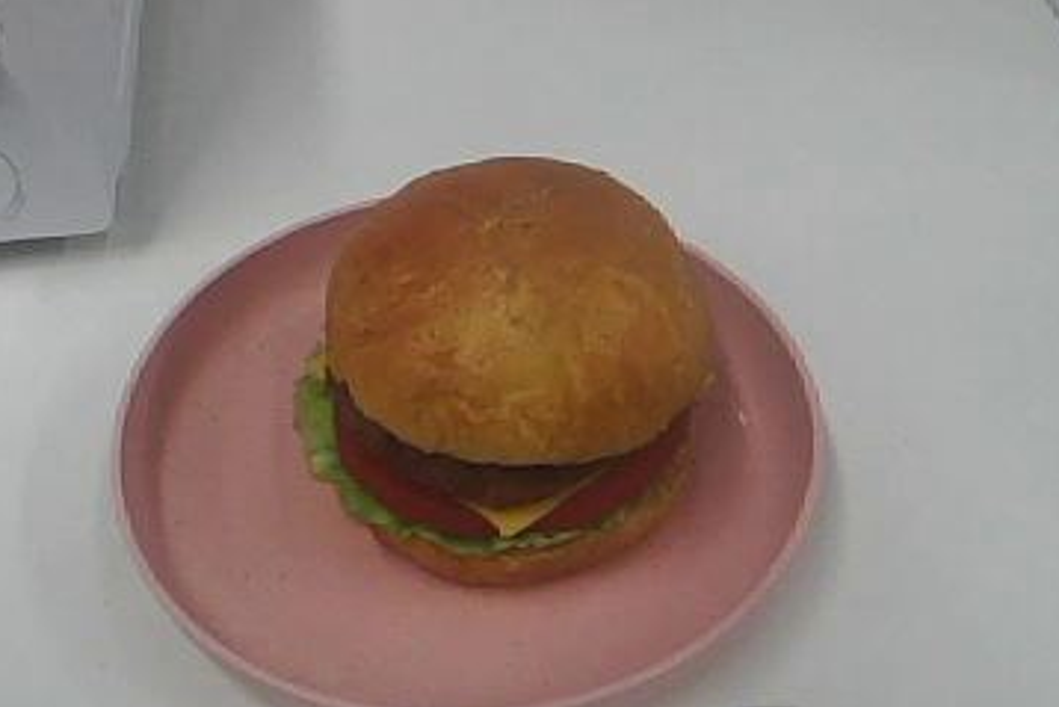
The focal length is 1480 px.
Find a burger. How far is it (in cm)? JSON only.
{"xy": [504, 380], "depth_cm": 36.9}
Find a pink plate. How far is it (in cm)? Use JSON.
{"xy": [347, 631], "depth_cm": 42.0}
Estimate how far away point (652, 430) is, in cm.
38.6
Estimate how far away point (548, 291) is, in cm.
36.9
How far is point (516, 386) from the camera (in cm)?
36.8
